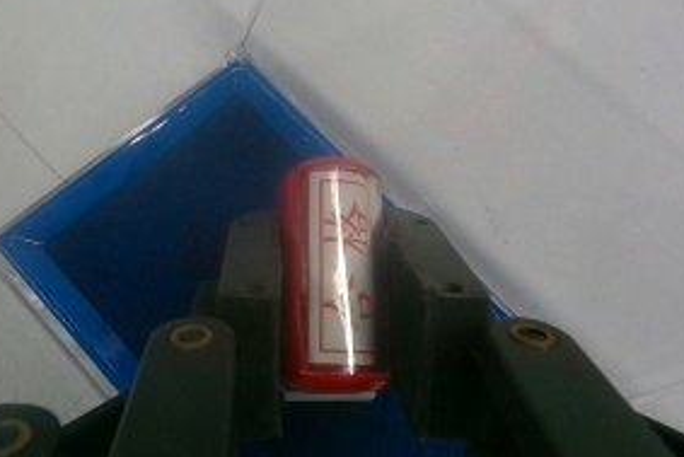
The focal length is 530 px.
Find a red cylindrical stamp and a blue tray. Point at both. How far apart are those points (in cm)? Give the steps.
Red cylindrical stamp: at (329, 194), depth ≈ 9.3 cm
Blue tray: at (114, 247), depth ≈ 13.1 cm
Difference across the image ≈ 5.1 cm
Depth difference = 13.1 - 9.3 = 3.8 cm
Distance = sqrt(difference across the image^2 + depth difference^2) = sqrt(5.1^2 + 3.8^2) = 6.4 cm
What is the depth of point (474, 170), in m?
0.17
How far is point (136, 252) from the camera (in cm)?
13.1
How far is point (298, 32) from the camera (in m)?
0.17
